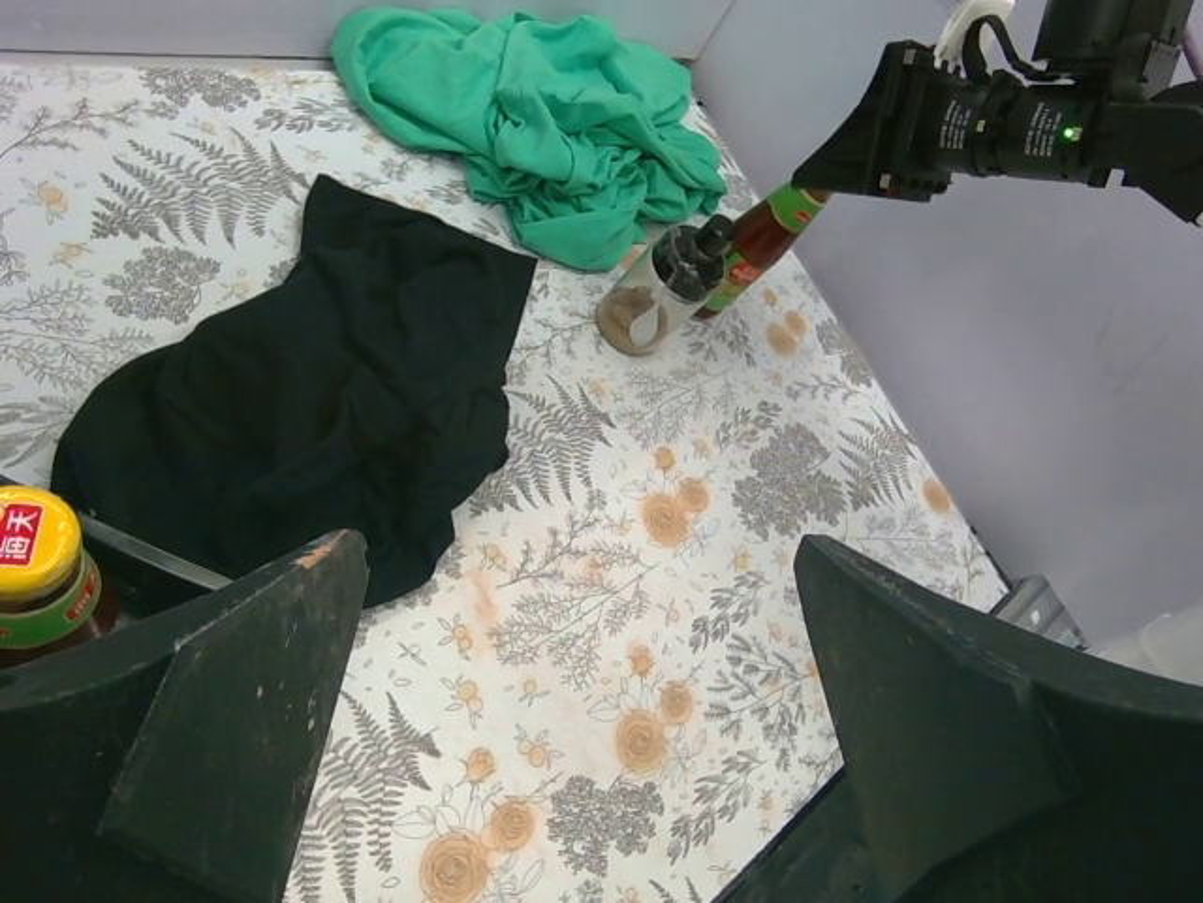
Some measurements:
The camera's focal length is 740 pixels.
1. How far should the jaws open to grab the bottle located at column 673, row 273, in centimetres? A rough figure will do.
6 cm
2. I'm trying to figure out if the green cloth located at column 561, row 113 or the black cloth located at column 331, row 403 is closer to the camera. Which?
the black cloth
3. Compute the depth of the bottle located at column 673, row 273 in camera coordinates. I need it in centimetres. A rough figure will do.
57 cm
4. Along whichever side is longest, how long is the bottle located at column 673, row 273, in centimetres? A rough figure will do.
14 cm
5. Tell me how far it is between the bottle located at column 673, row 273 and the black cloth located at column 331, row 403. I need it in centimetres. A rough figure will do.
28 cm
